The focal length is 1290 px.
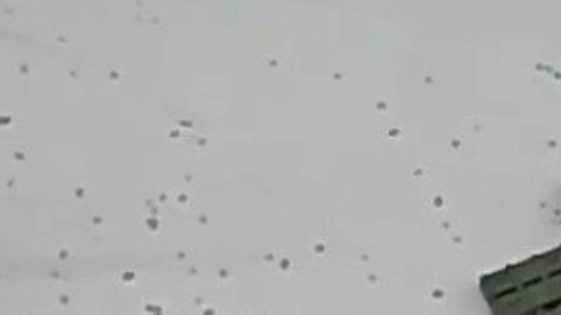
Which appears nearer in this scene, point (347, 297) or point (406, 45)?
point (347, 297)

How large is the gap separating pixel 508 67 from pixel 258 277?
79 mm

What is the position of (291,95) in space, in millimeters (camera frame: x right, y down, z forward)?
(3, -15, 306)

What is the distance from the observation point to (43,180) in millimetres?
301

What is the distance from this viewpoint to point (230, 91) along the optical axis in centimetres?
30.8

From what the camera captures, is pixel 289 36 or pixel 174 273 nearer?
pixel 174 273

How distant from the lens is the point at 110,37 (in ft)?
1.049

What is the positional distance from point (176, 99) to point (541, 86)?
0.086 m

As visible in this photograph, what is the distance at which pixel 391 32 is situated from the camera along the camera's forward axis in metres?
0.313

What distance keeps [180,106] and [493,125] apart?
74 mm

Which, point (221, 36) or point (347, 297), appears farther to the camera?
point (221, 36)

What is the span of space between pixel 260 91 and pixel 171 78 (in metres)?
0.022

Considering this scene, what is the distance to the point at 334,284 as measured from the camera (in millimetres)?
280

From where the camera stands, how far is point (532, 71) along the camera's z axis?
303 mm

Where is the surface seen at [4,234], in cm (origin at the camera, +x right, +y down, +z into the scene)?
(-6.1, 1.7, 29.4)

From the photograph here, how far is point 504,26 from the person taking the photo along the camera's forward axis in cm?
31.0

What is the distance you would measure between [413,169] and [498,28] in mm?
45

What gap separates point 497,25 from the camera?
311 millimetres

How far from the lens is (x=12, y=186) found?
0.986ft

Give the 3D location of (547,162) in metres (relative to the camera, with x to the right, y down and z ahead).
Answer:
(0.061, 0.001, 0.290)
